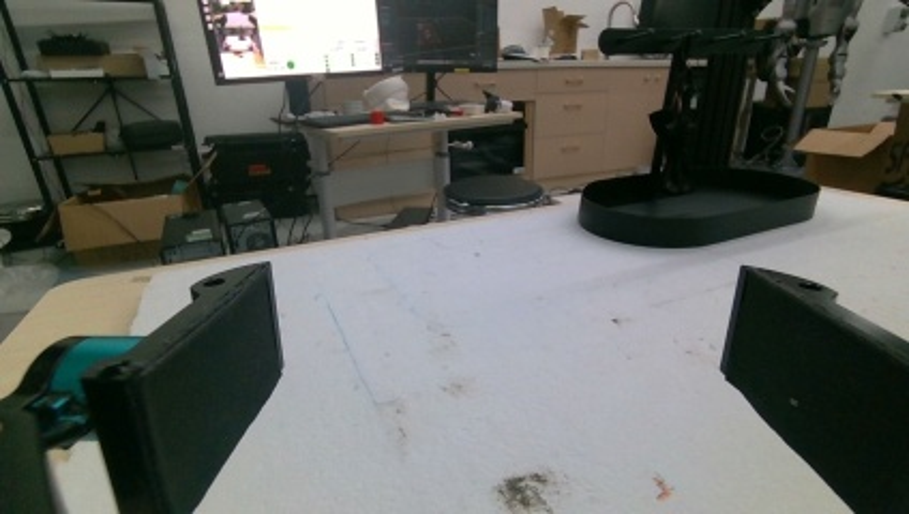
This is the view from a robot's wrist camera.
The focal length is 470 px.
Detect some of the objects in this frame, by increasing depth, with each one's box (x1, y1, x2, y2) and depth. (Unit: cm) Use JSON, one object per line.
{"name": "wooden desk", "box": [0, 191, 909, 514], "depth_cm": 27.5}
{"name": "black round stool", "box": [444, 176, 547, 216], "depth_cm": 142.3}
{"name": "computer monitor", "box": [197, 0, 384, 86], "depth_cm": 148.7}
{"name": "computer monitor", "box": [377, 0, 500, 101], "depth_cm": 187.9}
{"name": "cardboard box", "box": [795, 122, 909, 193], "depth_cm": 188.9}
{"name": "cardboard box", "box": [58, 176, 202, 263], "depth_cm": 207.0}
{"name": "cardboard box", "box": [47, 133, 105, 156], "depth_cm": 233.3}
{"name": "cardboard box", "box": [39, 54, 148, 77], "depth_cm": 235.5}
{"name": "wooden desk", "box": [300, 111, 521, 238], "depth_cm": 238.5}
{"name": "black storage case", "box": [204, 133, 311, 218], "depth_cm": 255.8}
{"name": "cardboard box", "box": [542, 6, 587, 56], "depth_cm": 307.4}

